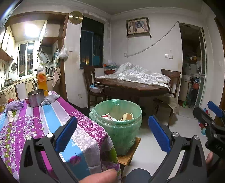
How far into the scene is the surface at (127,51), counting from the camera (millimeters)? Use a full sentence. From the viewpoint of this photo, the surface at (127,51) is 1931 millimeters away.
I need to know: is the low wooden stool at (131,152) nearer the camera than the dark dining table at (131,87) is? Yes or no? yes
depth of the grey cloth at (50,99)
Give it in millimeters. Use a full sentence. The camera is separated from the grey cloth at (50,99) by 443 millimeters.
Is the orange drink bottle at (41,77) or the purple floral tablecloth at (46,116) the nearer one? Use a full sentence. Comparing the orange drink bottle at (41,77) with the purple floral tablecloth at (46,116), the nearer to the camera is the purple floral tablecloth.
